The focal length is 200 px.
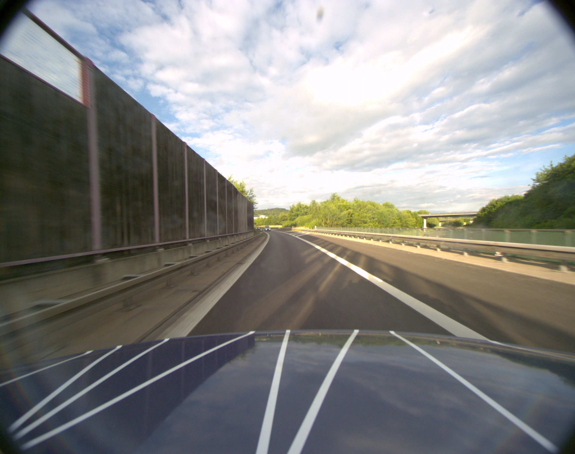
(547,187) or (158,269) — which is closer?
(158,269)

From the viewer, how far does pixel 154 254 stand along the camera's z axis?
20.1 ft

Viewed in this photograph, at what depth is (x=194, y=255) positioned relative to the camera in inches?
338

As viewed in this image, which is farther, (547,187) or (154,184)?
(547,187)

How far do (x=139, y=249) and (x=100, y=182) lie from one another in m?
1.93

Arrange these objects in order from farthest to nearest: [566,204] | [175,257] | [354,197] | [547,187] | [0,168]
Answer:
[354,197] → [547,187] → [566,204] → [175,257] → [0,168]

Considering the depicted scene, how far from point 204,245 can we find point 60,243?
6.17 metres

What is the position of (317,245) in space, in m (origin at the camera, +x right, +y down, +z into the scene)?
(2.17, 1.23, 15.09)

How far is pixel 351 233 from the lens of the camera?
19211 millimetres

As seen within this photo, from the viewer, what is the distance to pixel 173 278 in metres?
4.74

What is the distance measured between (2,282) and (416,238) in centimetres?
1248

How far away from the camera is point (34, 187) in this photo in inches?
127

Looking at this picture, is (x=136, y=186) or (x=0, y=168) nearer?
(x=0, y=168)

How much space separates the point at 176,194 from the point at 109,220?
307cm

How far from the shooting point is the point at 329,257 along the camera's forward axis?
9745 mm

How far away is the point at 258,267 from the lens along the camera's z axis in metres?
8.57

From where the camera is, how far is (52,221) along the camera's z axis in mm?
3464

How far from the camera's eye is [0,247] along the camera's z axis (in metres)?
2.83

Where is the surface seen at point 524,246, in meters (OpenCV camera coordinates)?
(7.55, 0.56, 6.48)

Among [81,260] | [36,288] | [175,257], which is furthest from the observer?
[175,257]

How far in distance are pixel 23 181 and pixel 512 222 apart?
2638 inches

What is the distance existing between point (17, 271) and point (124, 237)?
6.68 ft

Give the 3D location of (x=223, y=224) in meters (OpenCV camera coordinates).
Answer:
(-4.29, -0.35, 13.38)
